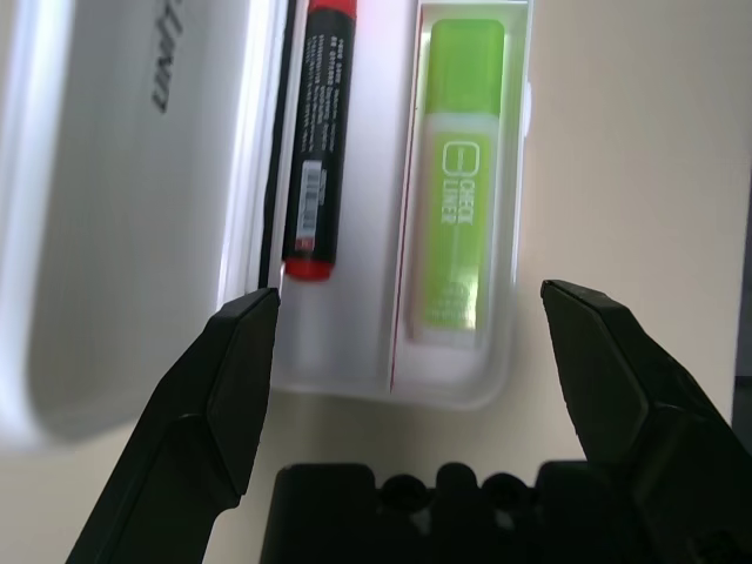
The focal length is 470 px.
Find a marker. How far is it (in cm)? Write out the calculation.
Pixel: (311, 226)
Opposite edges: (294, 137), (344, 142)
Span in the image = √((344 - 294)² + (142 - 137)²) = 50 px
Physical span ≈ 1.7 cm
Distance from the camera = focal length · physical span / span in the image = 470 · 1.7 / 50 = 16.0 cm
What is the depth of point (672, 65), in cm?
16.4
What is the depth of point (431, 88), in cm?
16.0
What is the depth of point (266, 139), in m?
0.159
